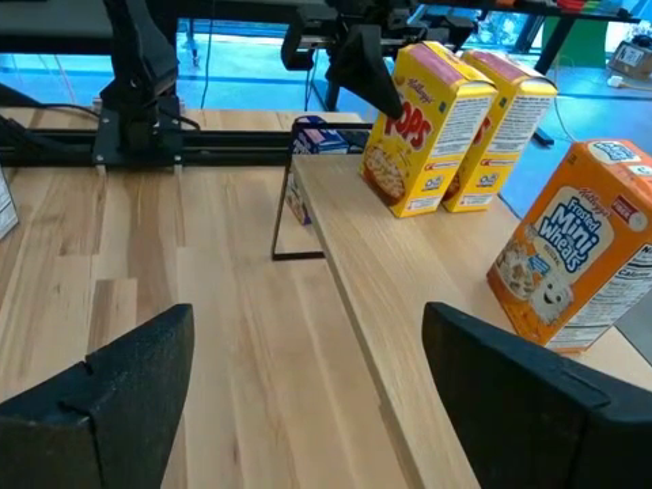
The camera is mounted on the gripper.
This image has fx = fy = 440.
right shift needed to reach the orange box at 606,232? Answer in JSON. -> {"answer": true}
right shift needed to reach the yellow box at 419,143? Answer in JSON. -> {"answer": true}
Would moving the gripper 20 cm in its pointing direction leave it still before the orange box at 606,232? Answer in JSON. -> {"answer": false}
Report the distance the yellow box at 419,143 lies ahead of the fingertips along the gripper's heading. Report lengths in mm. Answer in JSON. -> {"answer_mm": 257}
